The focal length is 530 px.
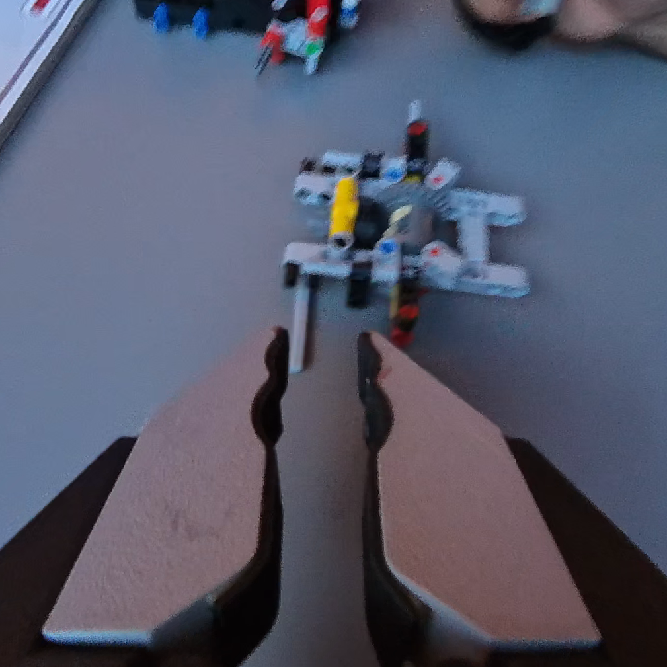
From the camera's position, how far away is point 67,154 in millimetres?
203

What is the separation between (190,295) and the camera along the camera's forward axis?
0.617ft

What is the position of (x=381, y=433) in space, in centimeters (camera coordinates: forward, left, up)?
(10.2, -0.9, -2.0)

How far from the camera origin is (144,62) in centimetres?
23.1

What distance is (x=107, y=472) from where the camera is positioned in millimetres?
84

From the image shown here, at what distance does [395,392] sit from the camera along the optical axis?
0.345 feet

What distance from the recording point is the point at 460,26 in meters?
0.289

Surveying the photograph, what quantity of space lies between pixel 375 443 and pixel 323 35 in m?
0.187

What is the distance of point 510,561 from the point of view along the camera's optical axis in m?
0.070

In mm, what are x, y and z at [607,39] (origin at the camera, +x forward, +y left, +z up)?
(315, -150, 158)

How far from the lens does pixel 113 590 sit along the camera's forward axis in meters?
0.065

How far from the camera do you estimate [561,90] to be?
0.930ft

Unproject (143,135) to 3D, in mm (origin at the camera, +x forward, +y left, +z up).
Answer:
(214, 74, 74)
